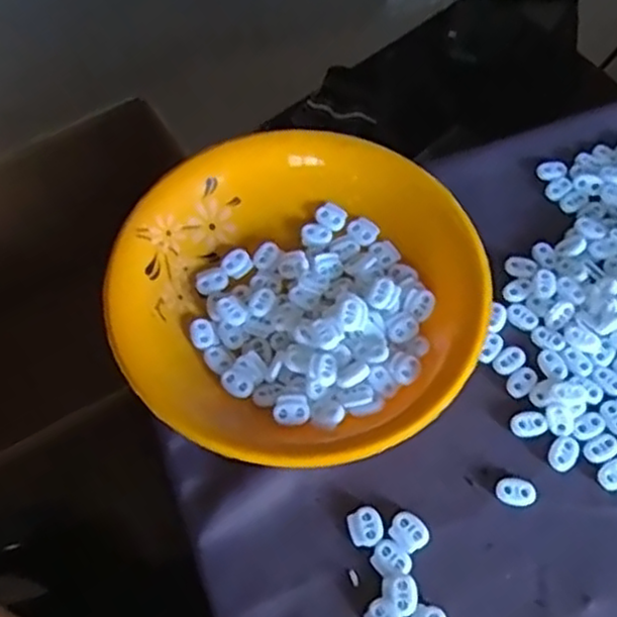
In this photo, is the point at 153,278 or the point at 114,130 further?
the point at 114,130

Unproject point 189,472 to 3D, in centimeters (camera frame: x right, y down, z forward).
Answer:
(-7.4, 10.2, 44.6)

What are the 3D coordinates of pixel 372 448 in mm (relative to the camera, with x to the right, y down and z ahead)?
(37, 82, 419)

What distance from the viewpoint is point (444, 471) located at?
1.470ft

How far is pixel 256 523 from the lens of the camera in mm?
428

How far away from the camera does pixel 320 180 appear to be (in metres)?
0.530

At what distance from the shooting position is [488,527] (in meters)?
0.432

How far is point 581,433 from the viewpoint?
0.458 m

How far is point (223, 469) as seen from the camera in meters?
0.443

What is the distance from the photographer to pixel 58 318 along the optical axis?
1.099 meters

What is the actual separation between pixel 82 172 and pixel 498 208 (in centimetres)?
59.6

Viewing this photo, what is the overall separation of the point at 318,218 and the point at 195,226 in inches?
3.55

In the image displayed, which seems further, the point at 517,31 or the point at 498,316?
the point at 517,31

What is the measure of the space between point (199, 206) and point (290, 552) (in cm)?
24.8

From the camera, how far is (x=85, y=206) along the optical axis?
3.192ft

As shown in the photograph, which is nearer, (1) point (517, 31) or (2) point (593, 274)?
(2) point (593, 274)

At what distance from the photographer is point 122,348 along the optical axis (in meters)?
0.448

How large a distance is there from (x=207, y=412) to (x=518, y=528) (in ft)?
0.655

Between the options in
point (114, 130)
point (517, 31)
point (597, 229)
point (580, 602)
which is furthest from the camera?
point (114, 130)

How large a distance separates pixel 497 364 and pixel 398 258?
0.100 m

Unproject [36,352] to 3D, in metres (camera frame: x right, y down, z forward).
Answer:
(-0.429, 0.070, 1.125)

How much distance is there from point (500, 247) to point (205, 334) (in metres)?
0.221

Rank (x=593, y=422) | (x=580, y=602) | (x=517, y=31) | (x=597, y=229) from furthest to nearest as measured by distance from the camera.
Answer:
(x=517, y=31) → (x=597, y=229) → (x=593, y=422) → (x=580, y=602)
